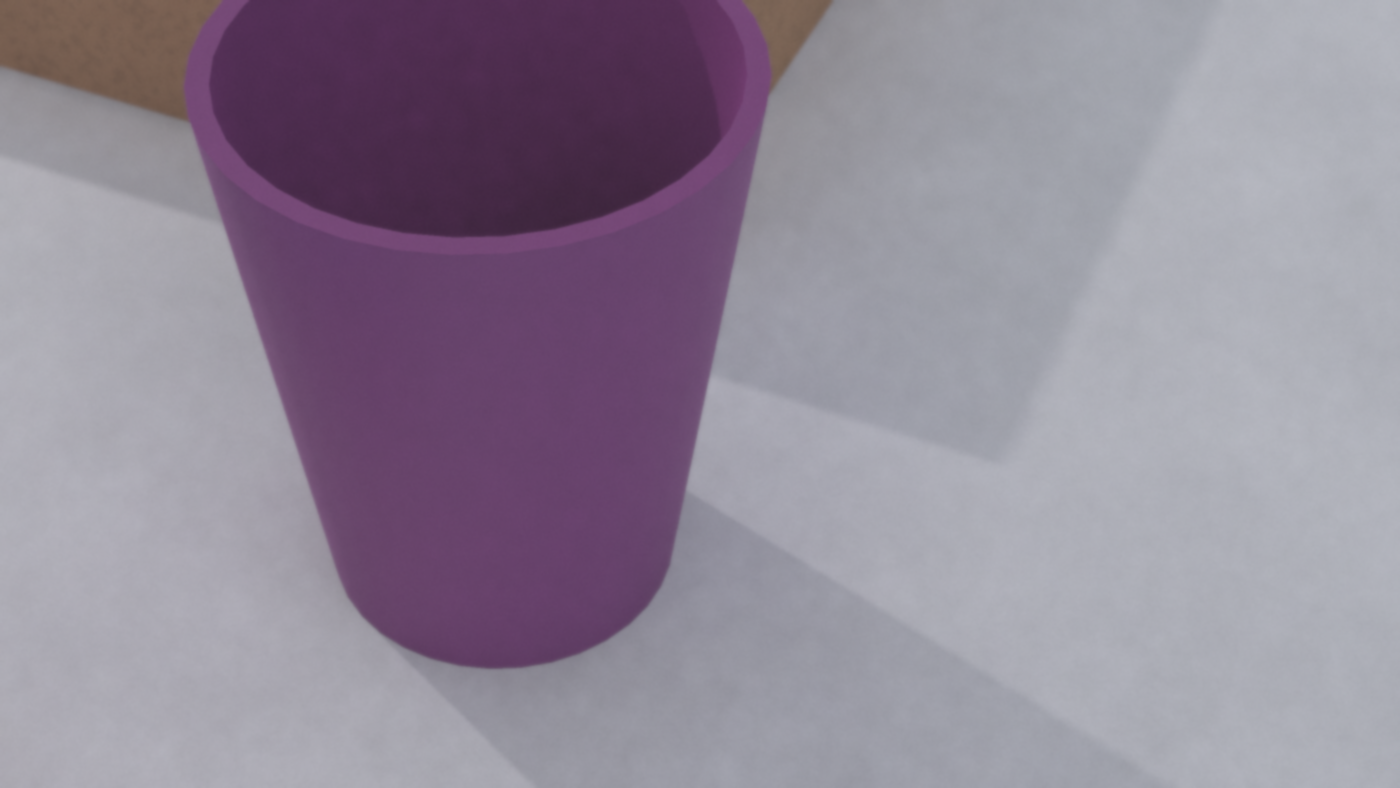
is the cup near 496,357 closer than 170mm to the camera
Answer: Nope.
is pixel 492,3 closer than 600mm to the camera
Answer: Yep.
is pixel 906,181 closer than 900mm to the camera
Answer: Yep.
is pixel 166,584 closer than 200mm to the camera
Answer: Nope.
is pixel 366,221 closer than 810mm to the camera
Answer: Yep.
